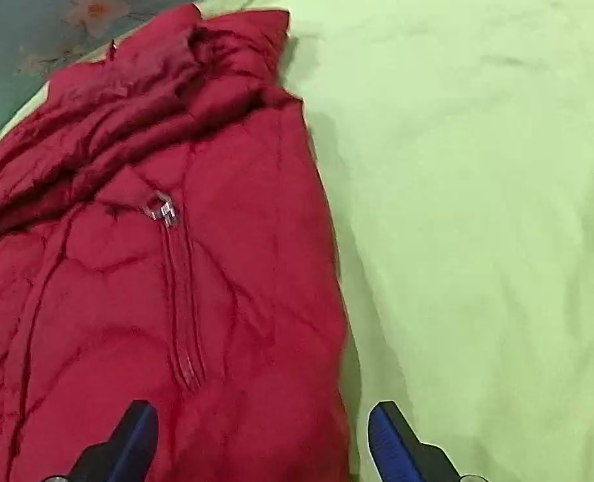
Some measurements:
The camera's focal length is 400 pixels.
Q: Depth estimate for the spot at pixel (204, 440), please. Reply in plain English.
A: From where the picture was taken, the spot at pixel (204, 440) is about 12.4cm away.
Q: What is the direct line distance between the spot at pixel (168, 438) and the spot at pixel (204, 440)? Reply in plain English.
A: Taking depth into account, the spot at pixel (168, 438) and the spot at pixel (204, 440) are 1.9cm apart.
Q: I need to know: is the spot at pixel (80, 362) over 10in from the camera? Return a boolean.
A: false
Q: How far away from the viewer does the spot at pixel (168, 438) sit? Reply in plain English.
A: The spot at pixel (168, 438) is at a depth of 13.2cm.
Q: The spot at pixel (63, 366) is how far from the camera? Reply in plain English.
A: The spot at pixel (63, 366) is at a depth of 19.8cm.
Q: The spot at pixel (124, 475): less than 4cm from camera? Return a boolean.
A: false
